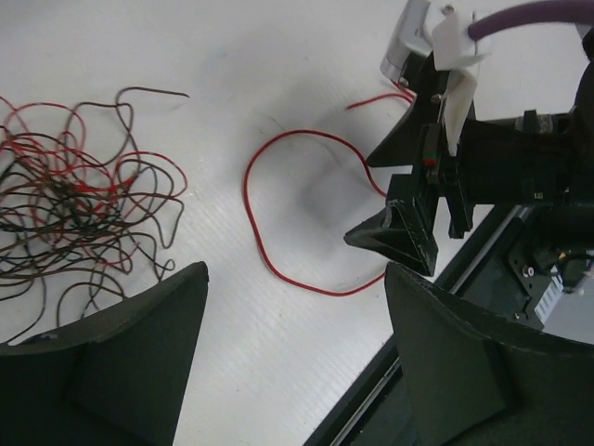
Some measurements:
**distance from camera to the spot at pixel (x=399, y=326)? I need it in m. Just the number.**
0.129

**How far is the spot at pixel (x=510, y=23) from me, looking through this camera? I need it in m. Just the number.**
0.161

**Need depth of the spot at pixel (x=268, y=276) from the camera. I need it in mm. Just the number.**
314

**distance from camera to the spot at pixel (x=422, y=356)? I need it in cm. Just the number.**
10.5

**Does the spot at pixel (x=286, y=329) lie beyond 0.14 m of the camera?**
yes

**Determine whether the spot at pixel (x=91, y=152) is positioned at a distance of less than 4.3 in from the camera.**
no

